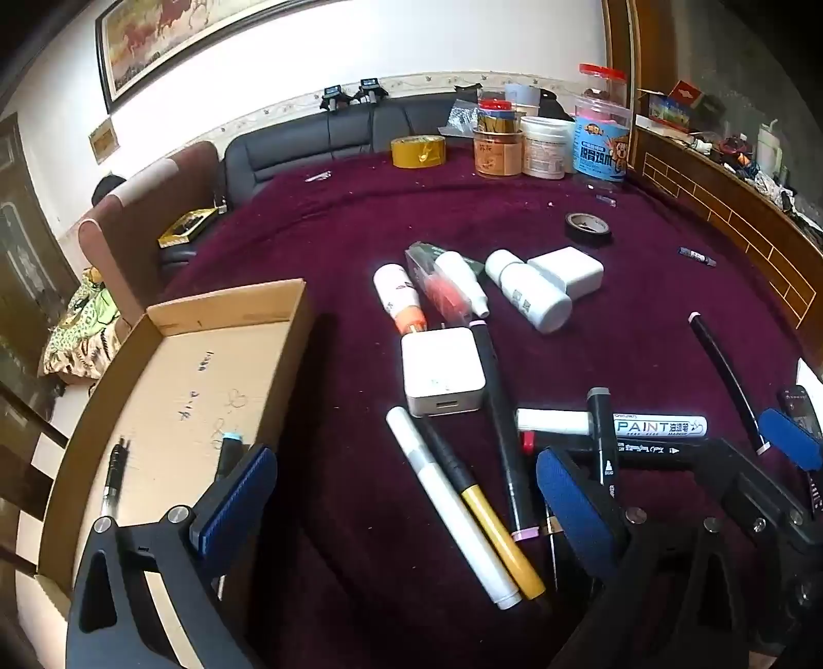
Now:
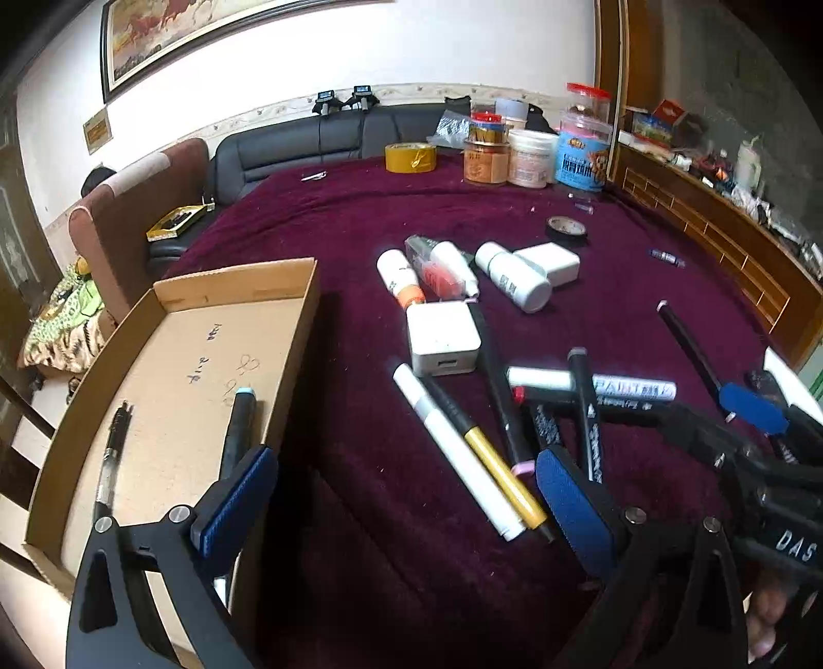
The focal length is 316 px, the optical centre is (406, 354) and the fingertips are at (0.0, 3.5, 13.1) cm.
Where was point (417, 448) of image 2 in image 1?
[409, 505]
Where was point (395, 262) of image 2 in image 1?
[393, 279]
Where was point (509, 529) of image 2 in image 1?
[504, 599]
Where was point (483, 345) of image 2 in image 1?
[488, 383]
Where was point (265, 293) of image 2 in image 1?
[254, 317]
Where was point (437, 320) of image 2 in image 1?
[436, 353]
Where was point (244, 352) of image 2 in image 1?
[233, 386]
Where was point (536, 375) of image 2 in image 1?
[549, 417]
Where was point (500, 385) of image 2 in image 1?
[506, 433]
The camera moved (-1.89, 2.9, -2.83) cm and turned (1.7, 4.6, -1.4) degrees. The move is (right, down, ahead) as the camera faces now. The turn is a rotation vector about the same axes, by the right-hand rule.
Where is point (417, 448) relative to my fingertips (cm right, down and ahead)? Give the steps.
In image 1: (409, 505)
Lens distortion: too large to triangulate
Depth ~ 18.0 cm
Right of the camera = (x - centre x) * depth / focal length = (417 - 406) * 18.0 / 316 = 0.6 cm
Down from the camera = (y - centre y) * depth / focal length = (448 - 354) * 18.0 / 316 = 5.4 cm
From the fingertips = (right, down, depth) - fingertips = (0.6, 5.4, 18.0) - (0.0, 3.5, 13.1) = (0.6, 1.9, 4.9) cm
Is that point where the fingertips would close? no
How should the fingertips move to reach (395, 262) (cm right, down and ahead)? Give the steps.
In image 1: (393, 279)
Lens distortion: small
Without the rotation = (393, 279) rotated by (-1.7, -4.6, 1.4) degrees = (369, 288)
Shift in x = 369 - 395 = -26 px
Pixels from centre = 369 - 406 = -37 px
Depth = (focal length * move right - pixels from centre * move ahead) / shift = (316 * (-1.89) - (-37) * (-2.83)) / (-26) = (-597.24 - 104.71) / (-26) = -701.95 / (-26) = 27.0 cm
Right of the camera ~ -1.0 cm
Down from the camera ~ -8.1 cm
From the fingertips = (right, down, depth) - fingertips = (-1.0, -8.1, 27.0) - (0.0, 3.5, 13.1) = (-1.0, -11.6, 13.9) cm
Is that point where the fingertips would close? no
